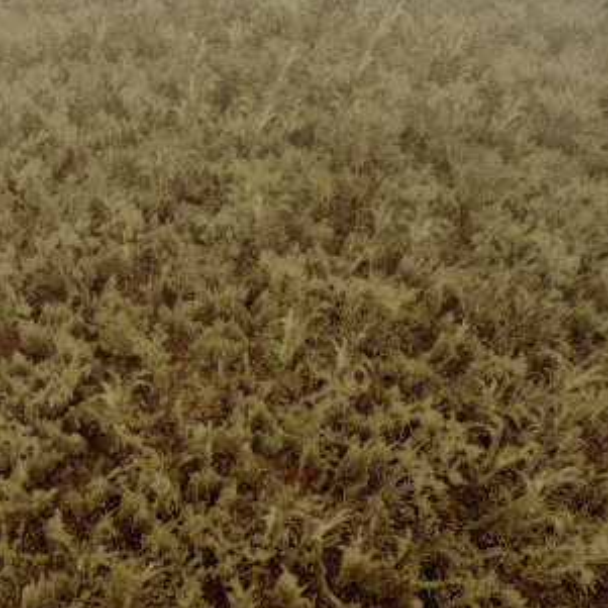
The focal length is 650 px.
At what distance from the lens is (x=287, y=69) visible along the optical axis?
7170 mm

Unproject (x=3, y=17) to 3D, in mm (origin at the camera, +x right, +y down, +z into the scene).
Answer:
(-3524, -3367, 6741)

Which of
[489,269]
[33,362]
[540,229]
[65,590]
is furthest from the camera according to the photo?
[540,229]

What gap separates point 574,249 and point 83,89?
493cm

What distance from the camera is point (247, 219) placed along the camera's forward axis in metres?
5.46

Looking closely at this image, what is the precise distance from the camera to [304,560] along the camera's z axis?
4.12 m

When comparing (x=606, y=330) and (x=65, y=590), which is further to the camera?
(x=606, y=330)

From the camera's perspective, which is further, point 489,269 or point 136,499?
point 489,269

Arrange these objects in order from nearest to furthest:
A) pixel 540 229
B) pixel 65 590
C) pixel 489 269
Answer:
pixel 65 590 → pixel 489 269 → pixel 540 229

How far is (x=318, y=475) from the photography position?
4682 mm

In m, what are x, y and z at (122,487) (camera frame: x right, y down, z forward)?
(-1.16, 1.13, 4.11)

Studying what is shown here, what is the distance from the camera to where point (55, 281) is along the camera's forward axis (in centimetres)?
498

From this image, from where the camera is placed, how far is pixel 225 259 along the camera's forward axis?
5561 mm

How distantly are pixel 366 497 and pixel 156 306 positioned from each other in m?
2.09

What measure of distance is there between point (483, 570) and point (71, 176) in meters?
4.28

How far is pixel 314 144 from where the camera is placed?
642 centimetres

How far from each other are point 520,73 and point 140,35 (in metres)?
4.63

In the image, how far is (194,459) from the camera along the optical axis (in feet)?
14.8

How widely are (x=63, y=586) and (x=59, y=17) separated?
5.79 metres

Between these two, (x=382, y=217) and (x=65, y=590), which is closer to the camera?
(x=65, y=590)

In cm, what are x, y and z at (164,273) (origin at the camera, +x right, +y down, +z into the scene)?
(-112, -25, 505)

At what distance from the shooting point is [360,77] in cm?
763

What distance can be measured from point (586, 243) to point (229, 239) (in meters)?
3.20
